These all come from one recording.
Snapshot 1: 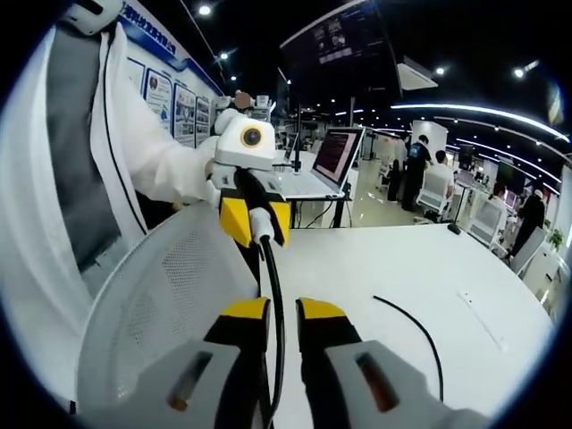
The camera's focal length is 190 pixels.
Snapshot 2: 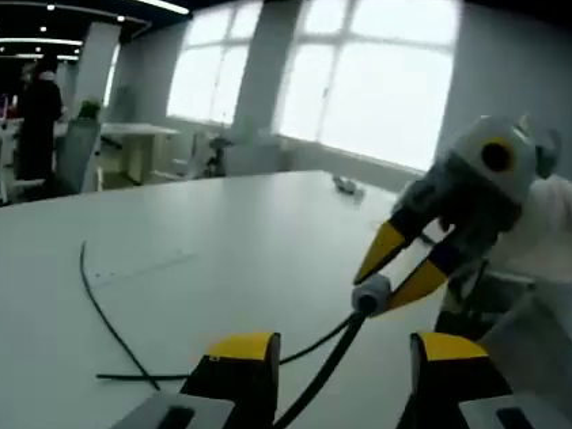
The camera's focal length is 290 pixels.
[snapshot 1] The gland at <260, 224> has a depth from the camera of 0.5 feet.
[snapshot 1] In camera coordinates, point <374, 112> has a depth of 15.4 feet.
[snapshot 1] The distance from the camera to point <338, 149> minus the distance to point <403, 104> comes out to -9.7 feet.
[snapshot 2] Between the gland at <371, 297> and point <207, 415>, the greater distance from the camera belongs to the gland at <371, 297>.
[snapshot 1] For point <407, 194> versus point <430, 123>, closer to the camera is point <407, 194>.
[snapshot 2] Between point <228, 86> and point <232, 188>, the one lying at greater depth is point <228, 86>.
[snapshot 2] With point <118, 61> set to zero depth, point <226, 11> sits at -6.1 feet.
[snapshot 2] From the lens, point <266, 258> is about 2.5 feet away.
